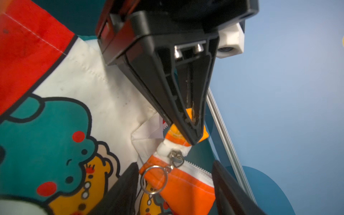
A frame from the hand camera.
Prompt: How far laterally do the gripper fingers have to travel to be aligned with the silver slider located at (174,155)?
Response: right by 0.3 centimeters

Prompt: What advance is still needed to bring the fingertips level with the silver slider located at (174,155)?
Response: roughly 1.3 centimeters

